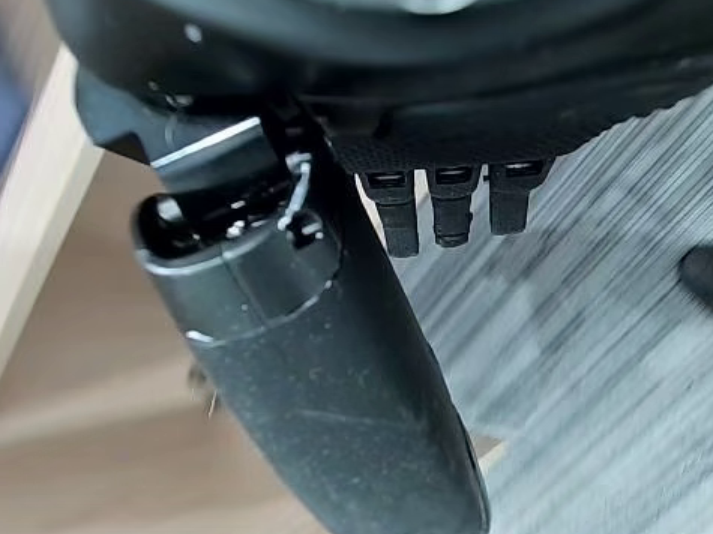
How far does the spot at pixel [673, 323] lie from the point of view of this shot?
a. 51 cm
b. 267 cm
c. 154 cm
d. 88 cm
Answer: a.
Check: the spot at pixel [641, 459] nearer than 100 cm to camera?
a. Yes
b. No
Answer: a.
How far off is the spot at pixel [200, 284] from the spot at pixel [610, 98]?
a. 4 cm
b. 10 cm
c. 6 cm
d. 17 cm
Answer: c.
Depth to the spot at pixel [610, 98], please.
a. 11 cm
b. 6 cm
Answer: b.
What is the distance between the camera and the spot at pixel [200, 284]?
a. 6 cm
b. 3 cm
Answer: a.
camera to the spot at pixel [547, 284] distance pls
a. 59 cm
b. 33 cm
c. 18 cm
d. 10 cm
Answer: a.
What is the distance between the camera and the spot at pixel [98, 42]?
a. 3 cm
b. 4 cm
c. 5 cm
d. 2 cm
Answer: c.
